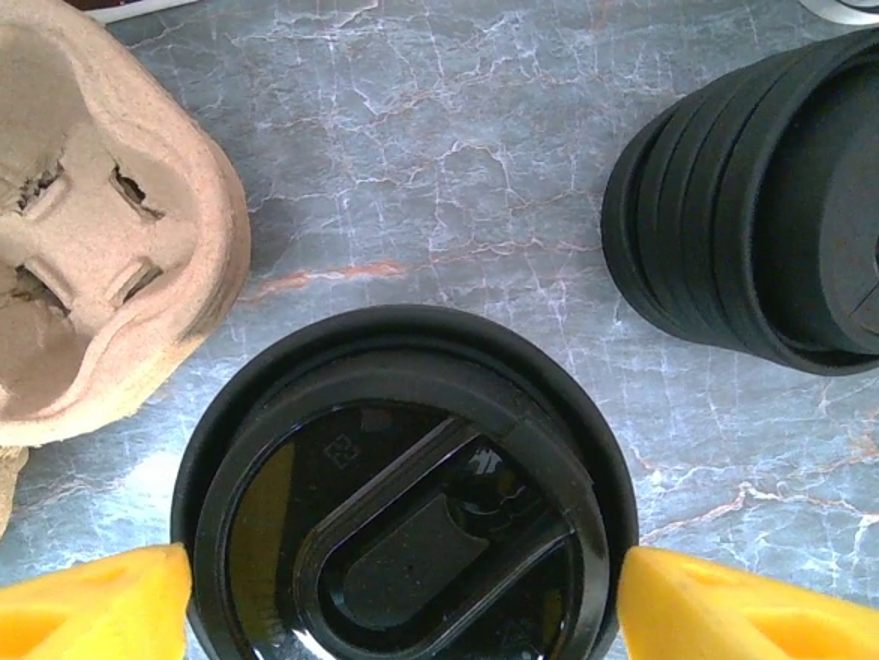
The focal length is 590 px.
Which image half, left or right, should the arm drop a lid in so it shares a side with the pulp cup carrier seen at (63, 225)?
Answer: Left
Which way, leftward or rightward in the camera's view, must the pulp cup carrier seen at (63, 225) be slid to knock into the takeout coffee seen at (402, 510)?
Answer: Rightward
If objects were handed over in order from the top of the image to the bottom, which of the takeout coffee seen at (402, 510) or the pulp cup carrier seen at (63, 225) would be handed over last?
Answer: The takeout coffee
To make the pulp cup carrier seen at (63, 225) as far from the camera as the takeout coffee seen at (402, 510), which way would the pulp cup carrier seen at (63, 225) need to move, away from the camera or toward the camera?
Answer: Toward the camera
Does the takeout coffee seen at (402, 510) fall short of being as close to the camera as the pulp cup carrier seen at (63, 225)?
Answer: No
